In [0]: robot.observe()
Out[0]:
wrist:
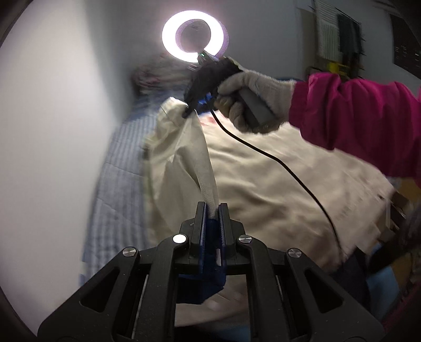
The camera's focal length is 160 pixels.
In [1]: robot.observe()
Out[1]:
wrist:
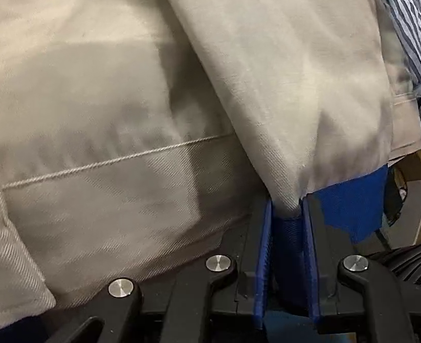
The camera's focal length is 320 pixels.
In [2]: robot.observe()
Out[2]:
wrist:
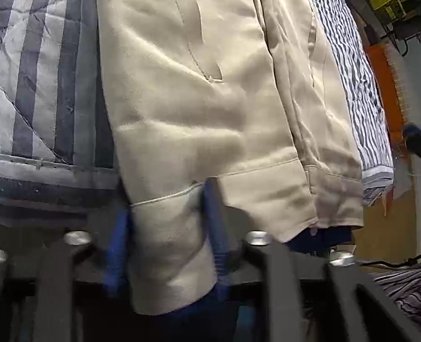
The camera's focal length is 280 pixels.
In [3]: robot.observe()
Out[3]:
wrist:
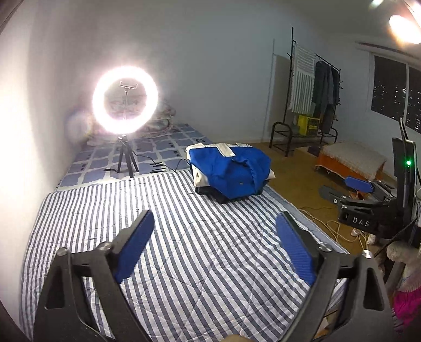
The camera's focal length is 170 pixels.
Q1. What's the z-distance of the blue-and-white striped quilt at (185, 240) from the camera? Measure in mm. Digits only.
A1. 464

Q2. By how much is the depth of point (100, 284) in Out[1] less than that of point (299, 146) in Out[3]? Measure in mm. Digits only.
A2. 2139

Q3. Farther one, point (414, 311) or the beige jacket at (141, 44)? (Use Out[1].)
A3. beige jacket at (141, 44)

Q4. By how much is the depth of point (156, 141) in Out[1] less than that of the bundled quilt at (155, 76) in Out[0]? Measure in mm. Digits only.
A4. 1075

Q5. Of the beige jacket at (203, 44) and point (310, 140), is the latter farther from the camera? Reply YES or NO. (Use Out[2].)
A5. YES.

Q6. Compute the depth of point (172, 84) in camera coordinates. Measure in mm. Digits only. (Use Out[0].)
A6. 1297

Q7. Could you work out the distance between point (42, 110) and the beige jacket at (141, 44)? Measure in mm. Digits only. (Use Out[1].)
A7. 49

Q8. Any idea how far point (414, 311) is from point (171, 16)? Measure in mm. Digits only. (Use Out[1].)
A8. 144

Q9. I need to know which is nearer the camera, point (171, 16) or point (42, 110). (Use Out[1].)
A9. point (42, 110)

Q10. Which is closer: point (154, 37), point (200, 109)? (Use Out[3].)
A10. point (154, 37)

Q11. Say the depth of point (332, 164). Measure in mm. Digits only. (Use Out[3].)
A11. 1521

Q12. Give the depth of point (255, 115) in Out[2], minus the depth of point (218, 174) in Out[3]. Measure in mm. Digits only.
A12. -401

